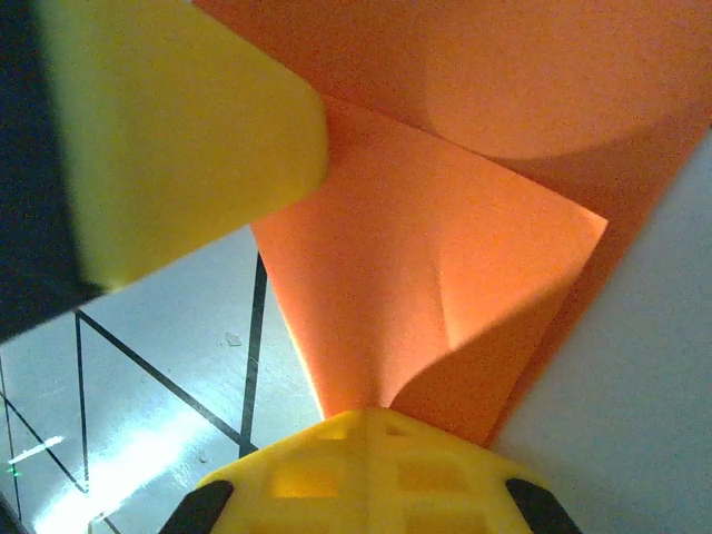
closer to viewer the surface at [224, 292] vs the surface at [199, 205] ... surface at [199, 205]
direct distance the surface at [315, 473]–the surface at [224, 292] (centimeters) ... 6.0
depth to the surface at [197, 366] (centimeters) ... 13.0
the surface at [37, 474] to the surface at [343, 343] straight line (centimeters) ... 26.2
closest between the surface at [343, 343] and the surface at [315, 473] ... surface at [315, 473]
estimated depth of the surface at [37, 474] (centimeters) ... 25.1
